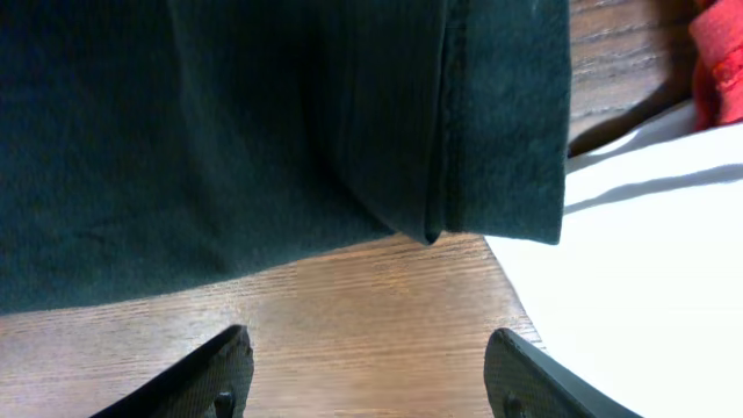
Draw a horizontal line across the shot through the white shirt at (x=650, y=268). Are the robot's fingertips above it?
no
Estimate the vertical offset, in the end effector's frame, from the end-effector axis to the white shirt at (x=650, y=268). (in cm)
up: 1.5
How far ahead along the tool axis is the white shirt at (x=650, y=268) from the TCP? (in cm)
1.2
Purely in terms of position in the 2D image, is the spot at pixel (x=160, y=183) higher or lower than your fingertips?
higher
